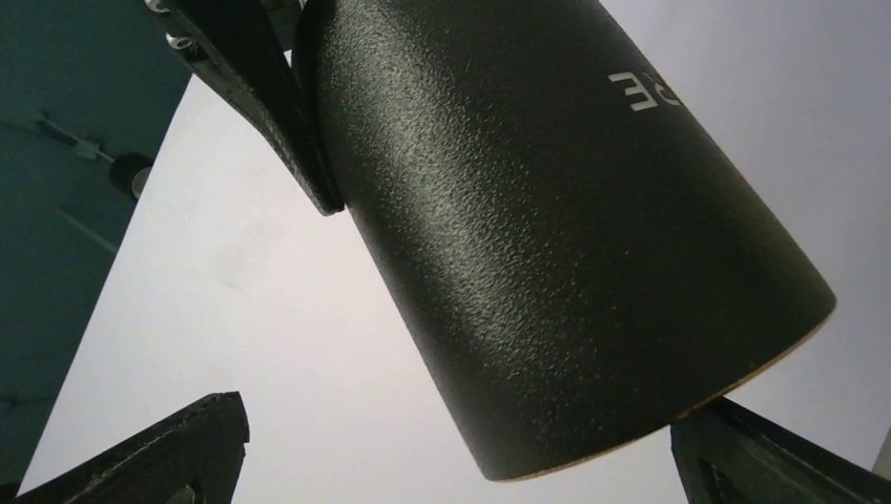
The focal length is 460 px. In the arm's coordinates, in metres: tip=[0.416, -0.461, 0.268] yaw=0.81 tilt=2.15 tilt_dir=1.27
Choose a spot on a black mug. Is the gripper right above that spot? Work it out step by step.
Black mug: pixel (604, 284)
Going straight down, the gripper lands at: (466, 422)
Error right in the image: about 0.023 m
Error up in the image: about -0.030 m (as if seen from straight overhead; perspective puts the point's pixel above the landing spot)
Image right, in the arm's axes = (cos(yaw), sin(yaw)) = (cos(0.81), sin(0.81)) = (0.689, 0.724)
Image up, in the arm's axes = (-sin(yaw), cos(yaw)) = (-0.724, 0.689)
Move = error right * image right + error up * image up = 0.023 * (0.689, 0.724) + (-0.030) * (-0.724, 0.689) = (0.038, -0.004) m
Goal = tip + move = (0.416, -0.461) + (0.038, -0.004) = (0.454, -0.465) m
Length of the move = sqrt(0.038^2 + (-0.004)^2) = 0.038 m
Lined up (within 0.02 m)? 0.038 >= 0.02, so no
